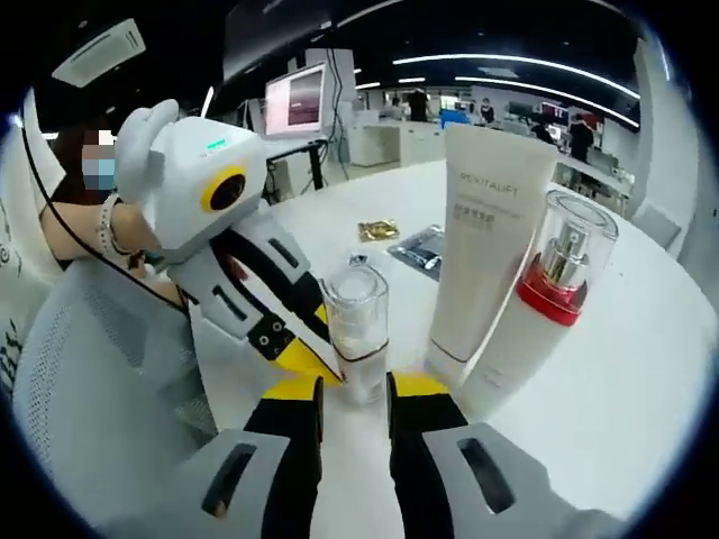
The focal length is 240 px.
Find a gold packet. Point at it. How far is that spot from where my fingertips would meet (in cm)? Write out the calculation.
Where the fingertips would meet: pixel (375, 367), depth ~ 12.8 cm
Gold packet: pixel (375, 230), depth ~ 39.9 cm
Forward = object depth - fingertip depth = 39.9 - 12.8 = 27.1 cm
Right of the fingertips ~ 2.3 cm
Down from the fingertips ~ -12.2 cm
Distance = sqrt(forward**2 + right**2 + down**2) = sqrt(27.1**2 + 2.3**2 + (-12.2)**2) = 29.8 cm
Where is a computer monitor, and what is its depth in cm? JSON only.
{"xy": [293, 96], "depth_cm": 58.8}
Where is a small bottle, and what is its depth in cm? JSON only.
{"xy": [533, 322], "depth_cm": 8.8}
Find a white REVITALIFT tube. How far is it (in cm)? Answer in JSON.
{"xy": [500, 171], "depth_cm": 9.0}
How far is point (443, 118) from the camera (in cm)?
218.4
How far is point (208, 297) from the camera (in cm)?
12.0
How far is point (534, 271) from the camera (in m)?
0.090
